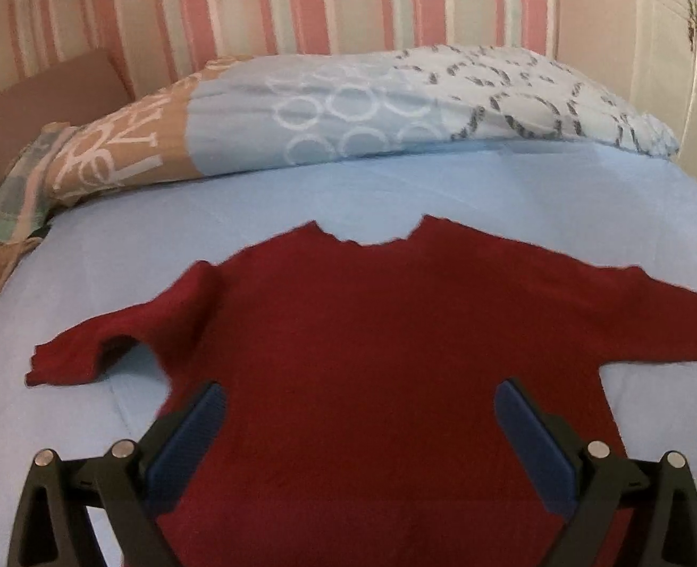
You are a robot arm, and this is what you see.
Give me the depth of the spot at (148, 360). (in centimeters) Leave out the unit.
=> 30.0
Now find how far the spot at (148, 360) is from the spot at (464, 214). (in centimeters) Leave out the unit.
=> 42.9
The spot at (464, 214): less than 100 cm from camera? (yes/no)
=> yes
